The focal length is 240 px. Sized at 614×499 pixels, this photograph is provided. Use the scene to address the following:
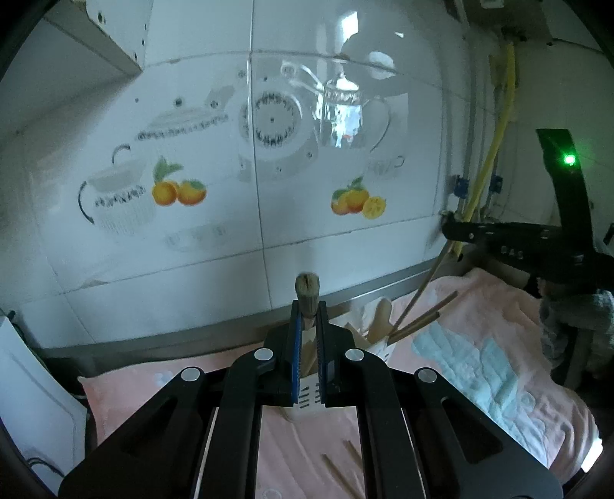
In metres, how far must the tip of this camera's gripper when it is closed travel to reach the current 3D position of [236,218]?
0.187

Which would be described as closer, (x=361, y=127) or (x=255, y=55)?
(x=255, y=55)

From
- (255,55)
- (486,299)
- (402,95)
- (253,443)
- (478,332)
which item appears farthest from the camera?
(486,299)

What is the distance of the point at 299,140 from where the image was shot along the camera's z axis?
0.871 ft

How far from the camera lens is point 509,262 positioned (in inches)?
4.67

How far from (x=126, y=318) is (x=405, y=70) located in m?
0.572

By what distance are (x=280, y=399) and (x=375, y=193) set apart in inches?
12.95

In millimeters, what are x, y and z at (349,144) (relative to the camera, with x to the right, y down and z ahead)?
(53, -138, 292)

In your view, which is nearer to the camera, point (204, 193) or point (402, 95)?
point (204, 193)

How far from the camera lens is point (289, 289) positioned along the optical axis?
362mm

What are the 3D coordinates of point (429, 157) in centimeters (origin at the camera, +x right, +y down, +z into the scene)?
(21.1, -16.0, 35.6)

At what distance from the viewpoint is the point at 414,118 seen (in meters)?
0.310

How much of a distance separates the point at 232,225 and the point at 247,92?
0.529 feet

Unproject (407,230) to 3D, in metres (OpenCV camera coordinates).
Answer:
(0.183, -0.032, 0.412)

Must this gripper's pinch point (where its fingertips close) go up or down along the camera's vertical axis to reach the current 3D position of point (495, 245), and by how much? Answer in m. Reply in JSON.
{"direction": "up", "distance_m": 0.036}

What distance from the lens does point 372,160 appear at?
31.7 cm

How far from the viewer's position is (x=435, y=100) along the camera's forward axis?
1.011ft

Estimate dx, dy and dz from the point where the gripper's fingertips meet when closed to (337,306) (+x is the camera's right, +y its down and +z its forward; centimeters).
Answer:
(4.7, 6.2, 25.3)

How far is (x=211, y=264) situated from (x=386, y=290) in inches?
12.14

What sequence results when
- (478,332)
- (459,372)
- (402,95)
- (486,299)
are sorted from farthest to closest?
1. (486,299)
2. (478,332)
3. (459,372)
4. (402,95)

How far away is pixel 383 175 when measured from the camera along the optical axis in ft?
1.103

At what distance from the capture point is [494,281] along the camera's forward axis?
1.640 ft

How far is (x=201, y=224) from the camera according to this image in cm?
26.3

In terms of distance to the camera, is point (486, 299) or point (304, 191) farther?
point (486, 299)

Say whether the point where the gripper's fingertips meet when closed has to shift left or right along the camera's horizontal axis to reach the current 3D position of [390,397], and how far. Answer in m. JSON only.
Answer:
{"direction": "right", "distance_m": 0.024}

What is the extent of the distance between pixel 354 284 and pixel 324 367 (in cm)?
35.0

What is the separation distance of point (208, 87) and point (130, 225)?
0.182 meters
